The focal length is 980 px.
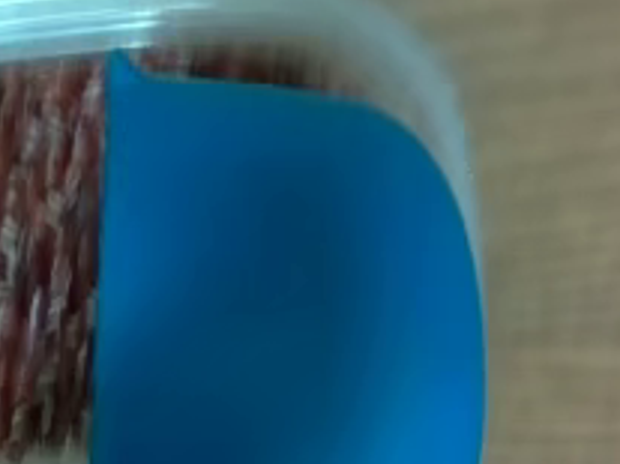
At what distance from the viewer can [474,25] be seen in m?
0.263

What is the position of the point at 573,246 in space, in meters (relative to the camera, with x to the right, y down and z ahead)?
(0.068, 0.004, 0.275)

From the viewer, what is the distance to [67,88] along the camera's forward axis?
202 millimetres

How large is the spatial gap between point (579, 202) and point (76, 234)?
0.139 meters

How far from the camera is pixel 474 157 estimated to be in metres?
0.267

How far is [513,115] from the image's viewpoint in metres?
0.268

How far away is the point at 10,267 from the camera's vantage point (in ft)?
0.662

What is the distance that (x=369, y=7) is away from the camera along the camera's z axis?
0.844ft

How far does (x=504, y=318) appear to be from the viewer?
0.274 metres

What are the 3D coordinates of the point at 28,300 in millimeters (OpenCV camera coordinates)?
(-61, 15, 203)

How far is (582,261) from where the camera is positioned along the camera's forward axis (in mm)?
276

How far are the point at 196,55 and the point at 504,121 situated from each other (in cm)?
9.5

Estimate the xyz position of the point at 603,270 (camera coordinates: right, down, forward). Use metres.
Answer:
(0.076, 0.010, 0.278)

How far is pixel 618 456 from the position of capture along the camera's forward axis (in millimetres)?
285
